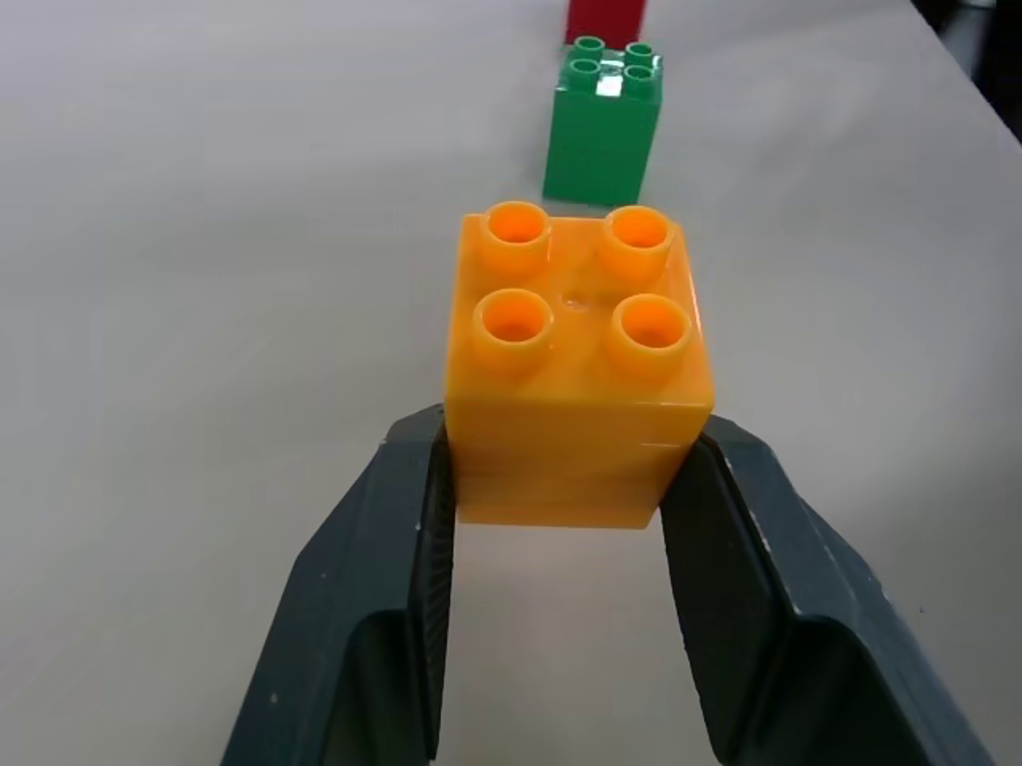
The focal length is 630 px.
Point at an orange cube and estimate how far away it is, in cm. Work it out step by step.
Position in the image: (580, 391)
Endpoints: (448, 360), (709, 369)
Span in the image = √((709 - 448)² + (369 - 360)²) = 261 px
Real span ≈ 3.2 cm
Distance from the camera = focal length · real span / span in the image = 630 · 3.2 / 261 = 7.7 cm
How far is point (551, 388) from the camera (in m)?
0.076
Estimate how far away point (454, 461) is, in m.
0.087
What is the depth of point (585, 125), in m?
0.191
